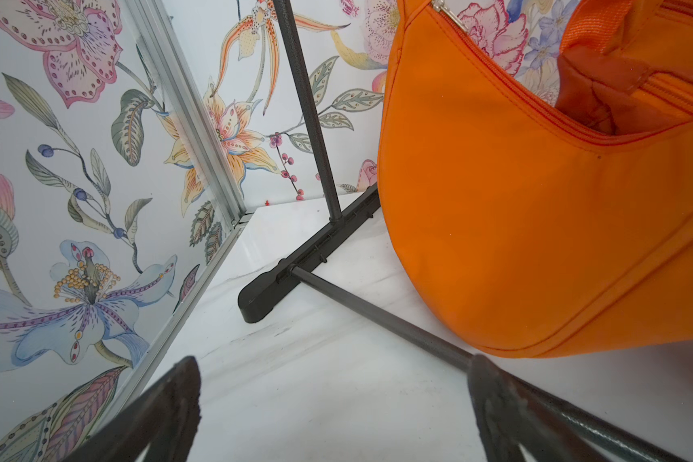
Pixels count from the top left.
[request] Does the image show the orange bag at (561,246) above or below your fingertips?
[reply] Above.
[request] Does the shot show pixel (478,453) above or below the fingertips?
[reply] Below.
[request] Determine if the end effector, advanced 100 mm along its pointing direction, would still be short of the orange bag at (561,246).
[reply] No.
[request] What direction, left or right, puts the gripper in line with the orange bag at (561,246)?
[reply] Right.
